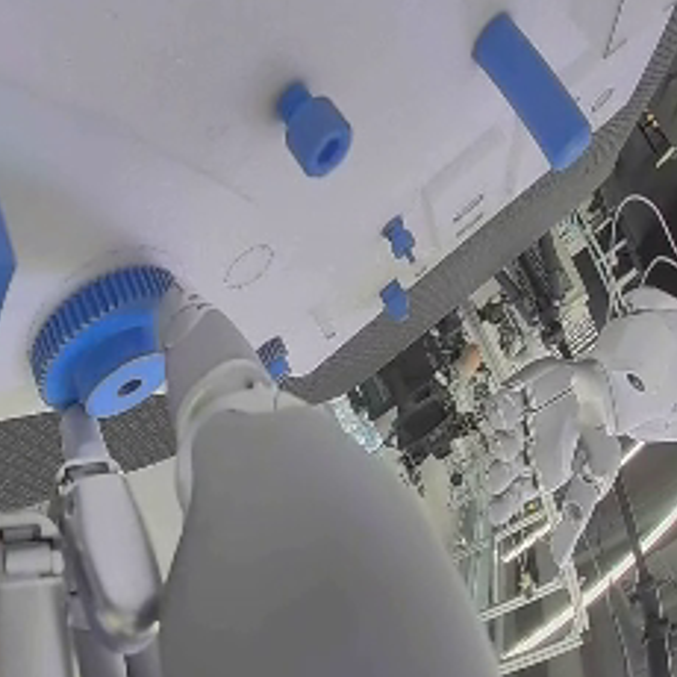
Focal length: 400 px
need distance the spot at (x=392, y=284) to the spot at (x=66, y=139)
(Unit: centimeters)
28.7 cm

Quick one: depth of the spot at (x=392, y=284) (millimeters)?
338 mm

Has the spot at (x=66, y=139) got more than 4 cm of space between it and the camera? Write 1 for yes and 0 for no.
1

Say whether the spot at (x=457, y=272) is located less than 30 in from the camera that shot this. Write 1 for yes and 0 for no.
1

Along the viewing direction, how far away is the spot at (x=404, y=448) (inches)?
87.5 in

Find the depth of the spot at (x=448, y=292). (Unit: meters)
0.586 m

